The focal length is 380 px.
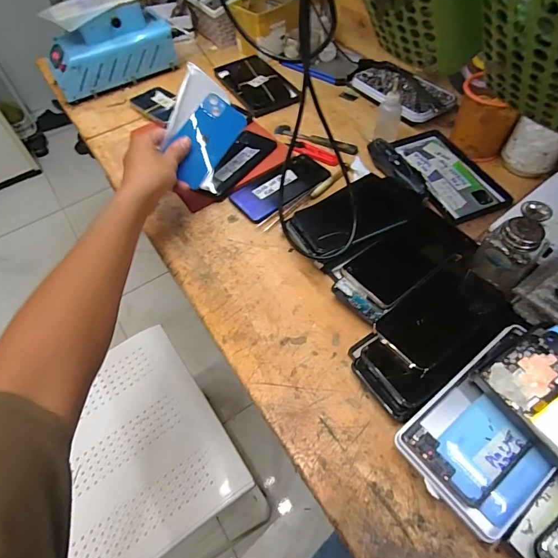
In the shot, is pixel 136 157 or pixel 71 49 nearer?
pixel 136 157

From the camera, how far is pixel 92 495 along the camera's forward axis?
2.010 ft

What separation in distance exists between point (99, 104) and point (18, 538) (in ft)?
2.402

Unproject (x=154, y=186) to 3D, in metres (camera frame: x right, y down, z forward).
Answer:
(-0.147, -0.109, 0.442)

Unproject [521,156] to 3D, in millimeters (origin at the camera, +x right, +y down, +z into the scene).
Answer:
(339, -172, 534)

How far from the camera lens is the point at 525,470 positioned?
324mm

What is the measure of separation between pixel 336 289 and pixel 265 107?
40.8 cm

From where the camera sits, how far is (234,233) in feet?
1.746

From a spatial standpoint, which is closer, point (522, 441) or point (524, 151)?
point (522, 441)

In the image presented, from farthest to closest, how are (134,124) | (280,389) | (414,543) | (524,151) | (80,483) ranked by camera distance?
(134,124), (80,483), (524,151), (280,389), (414,543)

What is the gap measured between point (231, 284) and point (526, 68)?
359 millimetres

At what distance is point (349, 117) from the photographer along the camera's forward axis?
2.181ft

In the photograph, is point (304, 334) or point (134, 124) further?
point (134, 124)

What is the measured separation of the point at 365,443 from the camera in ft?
1.215

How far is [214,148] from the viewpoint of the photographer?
546mm

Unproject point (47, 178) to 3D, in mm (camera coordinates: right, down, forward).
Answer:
(-1017, -438, 1635)

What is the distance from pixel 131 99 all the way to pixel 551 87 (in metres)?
0.718

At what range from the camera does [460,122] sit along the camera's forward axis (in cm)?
57.3

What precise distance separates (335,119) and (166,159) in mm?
333

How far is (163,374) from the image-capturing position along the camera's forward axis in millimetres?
713

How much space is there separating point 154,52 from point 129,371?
0.625 metres

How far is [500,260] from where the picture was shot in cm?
40.4

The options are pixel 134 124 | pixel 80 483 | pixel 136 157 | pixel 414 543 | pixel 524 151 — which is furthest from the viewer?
pixel 134 124
